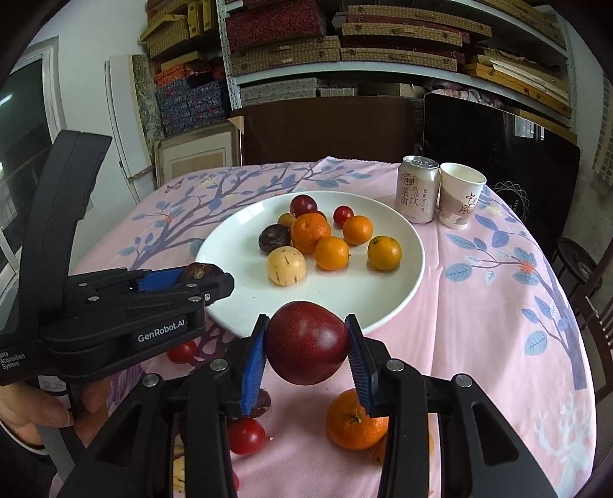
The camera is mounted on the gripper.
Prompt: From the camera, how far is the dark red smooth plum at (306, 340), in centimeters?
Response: 9.5 cm

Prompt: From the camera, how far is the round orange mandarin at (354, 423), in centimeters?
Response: 11.7 cm

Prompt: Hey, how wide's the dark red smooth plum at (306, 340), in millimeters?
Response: 39 mm

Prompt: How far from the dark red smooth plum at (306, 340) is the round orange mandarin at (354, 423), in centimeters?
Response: 7.5 cm

